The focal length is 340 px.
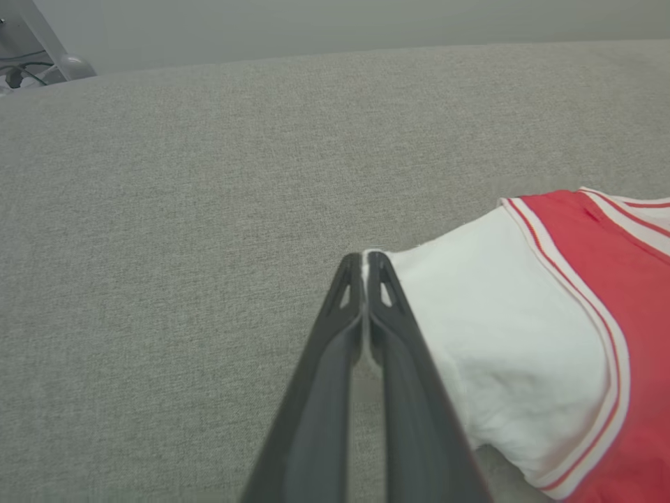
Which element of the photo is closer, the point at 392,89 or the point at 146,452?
the point at 146,452

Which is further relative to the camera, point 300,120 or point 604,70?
point 604,70

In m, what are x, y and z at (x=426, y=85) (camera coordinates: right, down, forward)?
(0.077, -0.140, 0.277)

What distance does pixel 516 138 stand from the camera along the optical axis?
9.64 inches

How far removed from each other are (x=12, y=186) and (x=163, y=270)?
13.5 cm

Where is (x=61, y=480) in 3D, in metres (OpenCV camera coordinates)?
(-0.120, 0.101, 0.151)

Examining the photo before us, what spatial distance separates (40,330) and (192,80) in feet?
0.703

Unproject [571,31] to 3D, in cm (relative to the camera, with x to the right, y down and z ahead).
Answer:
(38.1, -35.4, 50.4)

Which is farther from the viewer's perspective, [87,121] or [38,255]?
[87,121]

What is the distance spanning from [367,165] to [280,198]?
2.48 inches

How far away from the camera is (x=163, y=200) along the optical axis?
0.216 meters

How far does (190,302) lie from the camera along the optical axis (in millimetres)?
186

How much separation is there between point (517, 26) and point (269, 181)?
1.695ft

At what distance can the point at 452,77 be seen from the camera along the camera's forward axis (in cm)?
28.4

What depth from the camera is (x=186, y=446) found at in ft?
0.515

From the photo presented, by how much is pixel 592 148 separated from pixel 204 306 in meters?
0.291

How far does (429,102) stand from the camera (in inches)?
10.46

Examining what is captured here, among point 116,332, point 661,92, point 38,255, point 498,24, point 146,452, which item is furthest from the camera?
point 498,24

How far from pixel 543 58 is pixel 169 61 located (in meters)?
0.491

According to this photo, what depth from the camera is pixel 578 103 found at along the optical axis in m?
0.269

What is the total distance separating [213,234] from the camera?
0.204m

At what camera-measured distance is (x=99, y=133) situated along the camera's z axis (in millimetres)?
248

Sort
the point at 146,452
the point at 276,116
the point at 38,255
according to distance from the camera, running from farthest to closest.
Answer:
the point at 276,116, the point at 38,255, the point at 146,452
